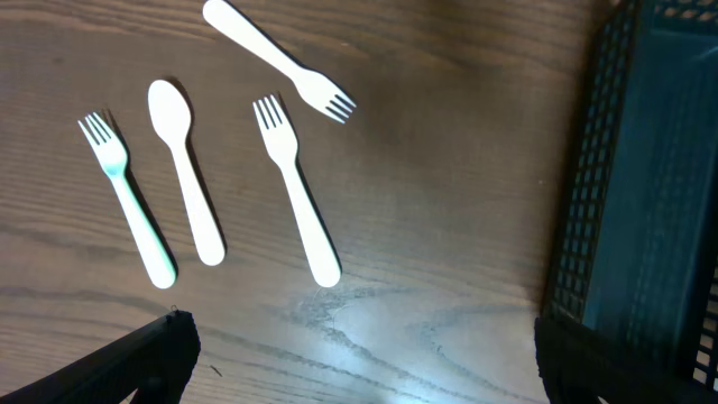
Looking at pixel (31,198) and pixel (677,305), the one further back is pixel (31,198).
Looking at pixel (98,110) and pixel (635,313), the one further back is pixel (98,110).
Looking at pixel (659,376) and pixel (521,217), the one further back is pixel (521,217).
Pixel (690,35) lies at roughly 273 millimeters from the camera.
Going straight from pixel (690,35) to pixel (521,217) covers 185 millimeters.
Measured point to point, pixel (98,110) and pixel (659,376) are 401 millimeters apart.
